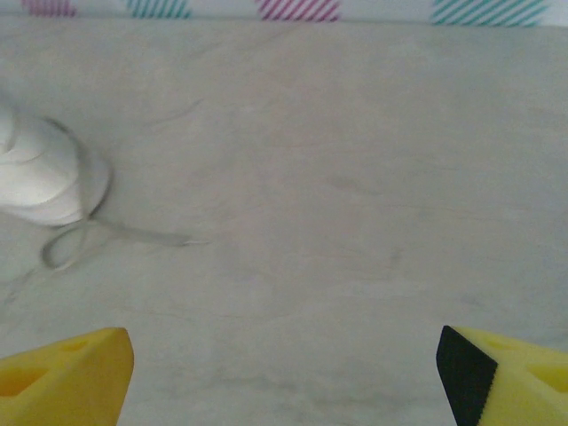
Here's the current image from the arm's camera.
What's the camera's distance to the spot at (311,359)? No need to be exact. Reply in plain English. Estimated at 225mm.
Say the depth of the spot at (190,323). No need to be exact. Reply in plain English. About 250mm.
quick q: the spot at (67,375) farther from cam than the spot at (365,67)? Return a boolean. False
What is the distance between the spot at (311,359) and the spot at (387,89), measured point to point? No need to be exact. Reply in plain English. Just about 232mm.
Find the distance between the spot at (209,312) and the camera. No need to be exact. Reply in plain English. Roughly 251mm.
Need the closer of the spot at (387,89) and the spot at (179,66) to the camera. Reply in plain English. The spot at (387,89) sits closer.
